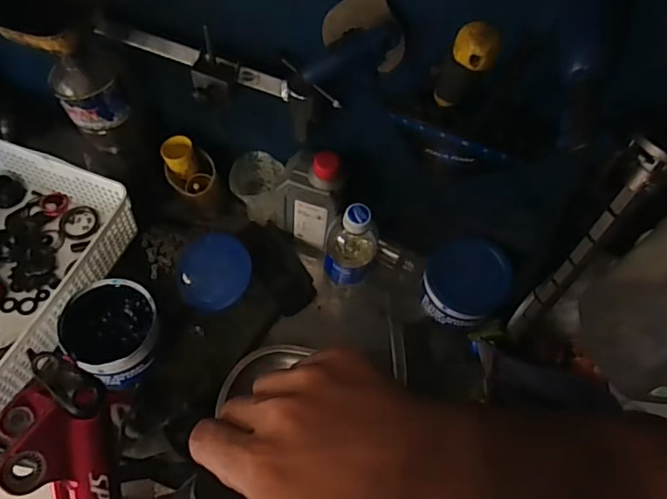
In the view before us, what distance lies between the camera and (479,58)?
0.319 m

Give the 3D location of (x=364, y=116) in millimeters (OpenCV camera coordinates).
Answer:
(33, -142, 546)

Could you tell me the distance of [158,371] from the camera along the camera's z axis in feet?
2.019

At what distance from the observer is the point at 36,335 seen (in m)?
0.543

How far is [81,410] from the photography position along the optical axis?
12.48 inches

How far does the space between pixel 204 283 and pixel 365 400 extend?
1.526ft

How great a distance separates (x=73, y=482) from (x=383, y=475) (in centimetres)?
20.4

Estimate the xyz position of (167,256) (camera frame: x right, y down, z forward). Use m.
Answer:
(-0.225, 0.010, 0.694)

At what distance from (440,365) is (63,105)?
0.528 m

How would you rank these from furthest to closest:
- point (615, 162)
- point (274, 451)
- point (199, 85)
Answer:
1. point (199, 85)
2. point (615, 162)
3. point (274, 451)

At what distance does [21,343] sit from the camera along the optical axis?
52.8cm

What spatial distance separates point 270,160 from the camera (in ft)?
2.238

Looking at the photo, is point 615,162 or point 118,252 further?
point 118,252

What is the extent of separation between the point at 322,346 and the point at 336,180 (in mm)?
220

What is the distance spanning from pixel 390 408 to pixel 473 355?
434mm

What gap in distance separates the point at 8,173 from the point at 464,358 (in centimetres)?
66.6

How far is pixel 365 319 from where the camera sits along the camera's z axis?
2.218 ft

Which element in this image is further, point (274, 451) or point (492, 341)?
point (492, 341)

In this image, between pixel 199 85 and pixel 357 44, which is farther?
pixel 199 85

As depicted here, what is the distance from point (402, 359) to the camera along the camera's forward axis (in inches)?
24.82

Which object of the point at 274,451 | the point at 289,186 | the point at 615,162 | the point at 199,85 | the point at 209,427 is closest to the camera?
the point at 274,451

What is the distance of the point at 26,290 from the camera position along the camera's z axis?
0.639 metres

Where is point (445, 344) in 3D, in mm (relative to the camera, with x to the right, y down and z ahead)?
(144, 122, 658)
